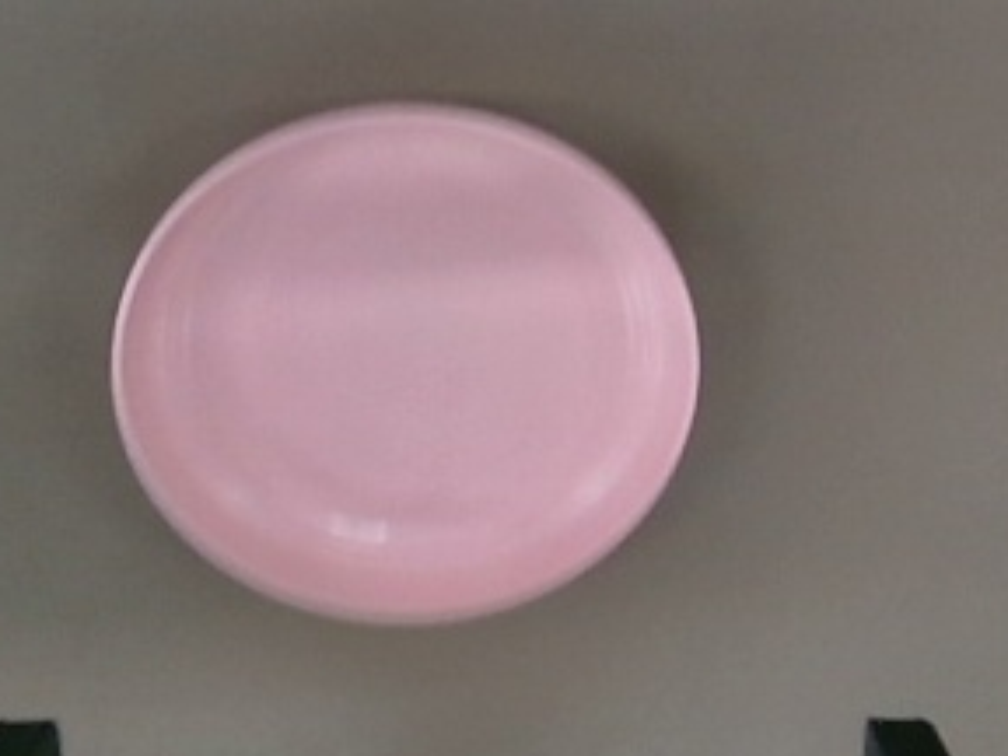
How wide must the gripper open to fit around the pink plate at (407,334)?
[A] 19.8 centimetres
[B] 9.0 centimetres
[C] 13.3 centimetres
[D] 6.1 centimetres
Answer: [A]
